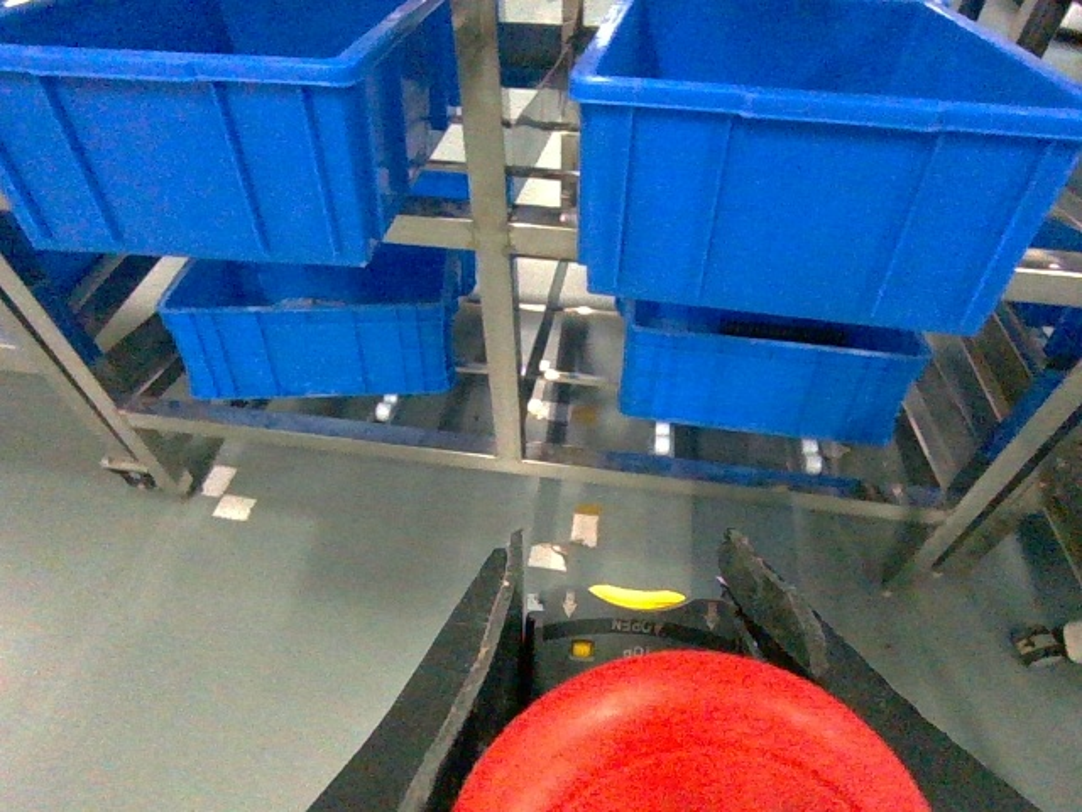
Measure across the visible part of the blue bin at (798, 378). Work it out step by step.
True size ≈ 40.7 cm
Opposite edges: (625, 359), (907, 390)
Size in pixels = √((907 − 625)² + (390 − 359)²) = 284 px
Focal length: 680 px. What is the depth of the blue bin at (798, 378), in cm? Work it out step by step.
Depth = focal length × true size ÷ size in pixels = 680 × 40.7 ÷ 284 = 97.5 cm
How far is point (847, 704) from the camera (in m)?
0.064
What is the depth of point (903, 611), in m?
1.138
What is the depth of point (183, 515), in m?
1.251
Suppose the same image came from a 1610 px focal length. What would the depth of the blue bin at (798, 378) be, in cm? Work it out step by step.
Depth = focal length × true size ÷ size in pixels = 1610 × 40.7 ÷ 284 = 230.7 cm
